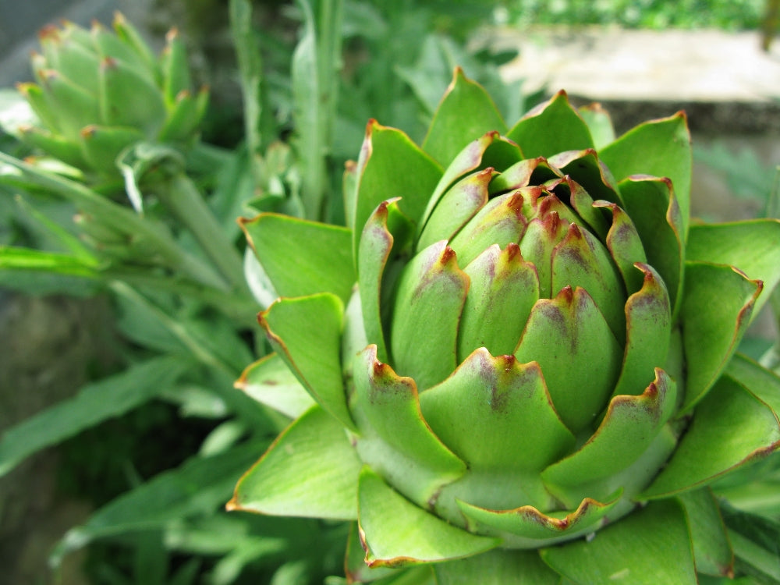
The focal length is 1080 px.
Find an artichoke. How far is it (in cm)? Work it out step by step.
Pixel: (108, 94)
Opposite edges: (26, 99), (207, 91)
Size in the image = √((207 − 26)² + (99 − 91)²) = 181 px
Actual size ≈ 7.8 cm
Distance = focal length × actual size ÷ size in the image = 1080 × 7.8 ÷ 181 = 46.5 cm
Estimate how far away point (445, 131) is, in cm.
40.8
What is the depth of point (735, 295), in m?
0.367
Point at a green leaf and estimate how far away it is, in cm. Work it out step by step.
Pixel: (164, 499)
Opposite edges: (52, 552), (263, 448)
Size in the image = √((263 − 52)² + (552 − 448)²) = 235 px
Actual size ≈ 11.3 cm
Distance = focal length × actual size ÷ size in the image = 1080 × 11.3 ÷ 235 = 51.9 cm
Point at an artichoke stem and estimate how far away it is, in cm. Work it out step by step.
Pixel: (203, 228)
Opposite edges: (169, 179), (247, 292)
Size in the image = √((247 − 169)² + (292 − 179)²) = 137 px
Actual size ≈ 6.2 cm
Distance = focal length × actual size ÷ size in the image = 1080 × 6.2 ÷ 137 = 48.9 cm
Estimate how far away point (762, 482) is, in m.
0.474
